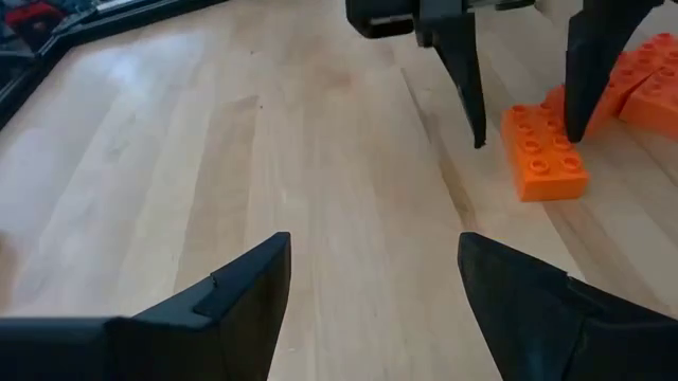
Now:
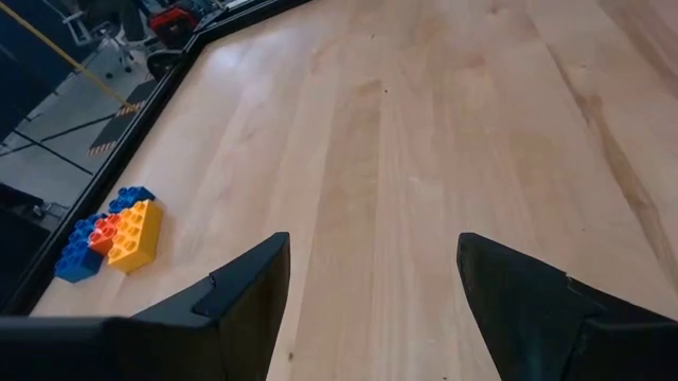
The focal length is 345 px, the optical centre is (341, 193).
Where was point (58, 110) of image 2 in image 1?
out of view
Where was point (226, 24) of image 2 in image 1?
[94, 28]
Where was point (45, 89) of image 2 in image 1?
out of view
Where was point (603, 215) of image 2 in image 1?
[436, 218]
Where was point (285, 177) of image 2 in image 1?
[154, 196]
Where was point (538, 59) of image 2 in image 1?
[394, 81]
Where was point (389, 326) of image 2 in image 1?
hidden
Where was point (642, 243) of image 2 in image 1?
hidden
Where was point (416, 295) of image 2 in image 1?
hidden
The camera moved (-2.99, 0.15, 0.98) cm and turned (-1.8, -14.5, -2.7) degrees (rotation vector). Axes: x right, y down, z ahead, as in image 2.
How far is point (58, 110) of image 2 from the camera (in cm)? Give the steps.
Match in image 1: out of view, so can't triangulate
Depth ≈ 399.9 cm
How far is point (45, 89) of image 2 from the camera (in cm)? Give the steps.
Match in image 1: out of view, so can't triangulate
Depth ≈ 409.3 cm
